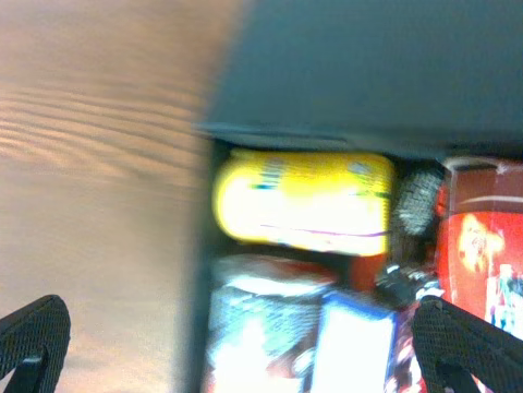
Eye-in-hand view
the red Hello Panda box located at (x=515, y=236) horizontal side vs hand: Right.
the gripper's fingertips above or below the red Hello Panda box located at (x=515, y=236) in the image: Below.
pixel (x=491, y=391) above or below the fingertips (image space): Below.
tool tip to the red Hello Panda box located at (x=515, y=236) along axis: 0.042 metres.
